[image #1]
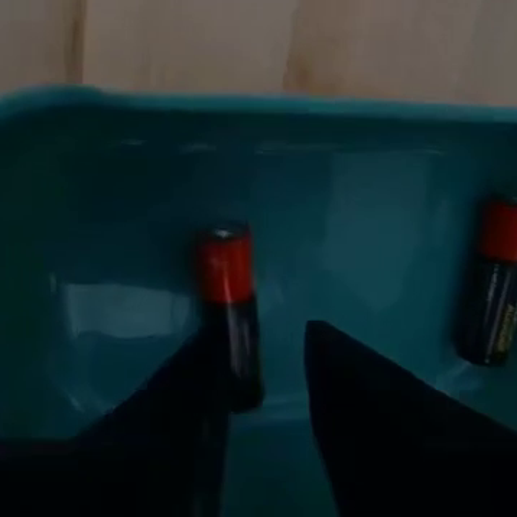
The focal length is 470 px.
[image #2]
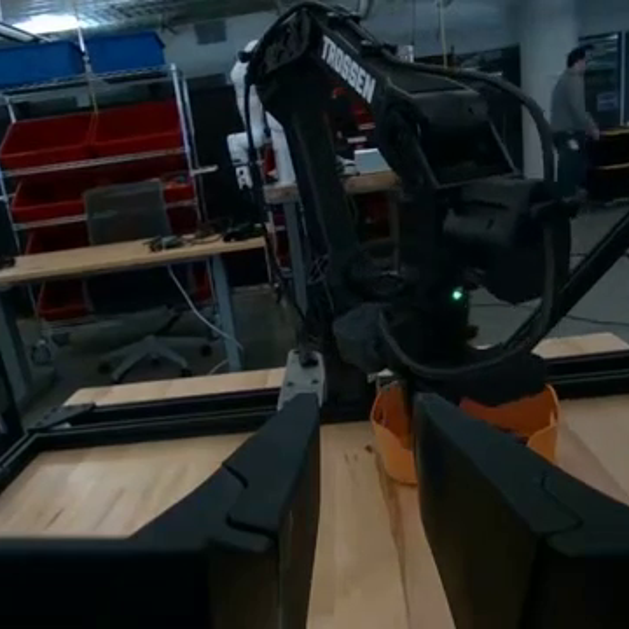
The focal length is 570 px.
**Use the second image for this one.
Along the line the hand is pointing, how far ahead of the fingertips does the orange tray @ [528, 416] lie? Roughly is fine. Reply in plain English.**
Roughly 34 cm.

